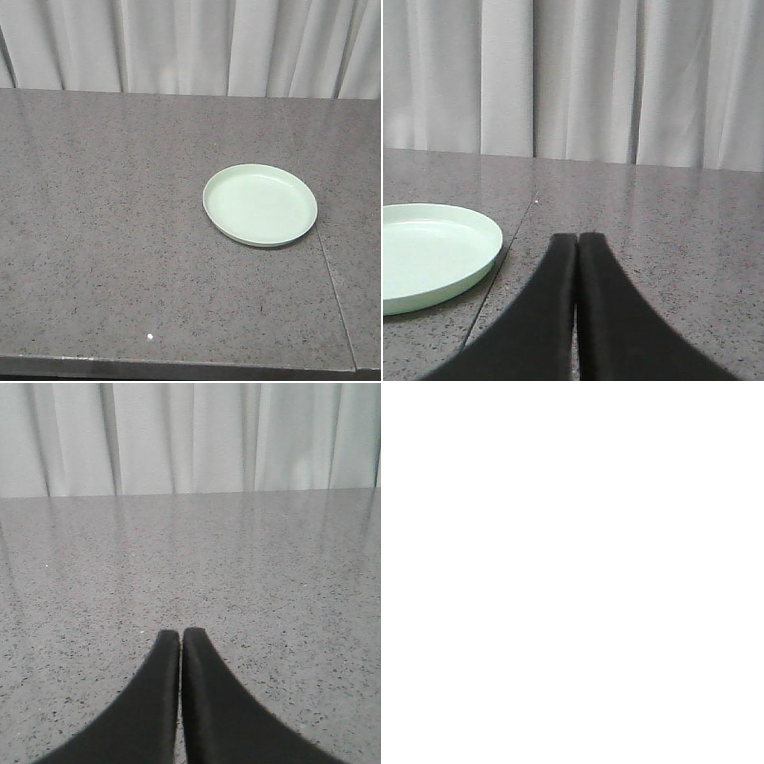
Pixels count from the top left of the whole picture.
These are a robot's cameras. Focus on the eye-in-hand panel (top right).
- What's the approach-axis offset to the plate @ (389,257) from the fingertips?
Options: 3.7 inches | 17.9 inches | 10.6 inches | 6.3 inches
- 10.6 inches
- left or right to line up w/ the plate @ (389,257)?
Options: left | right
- left
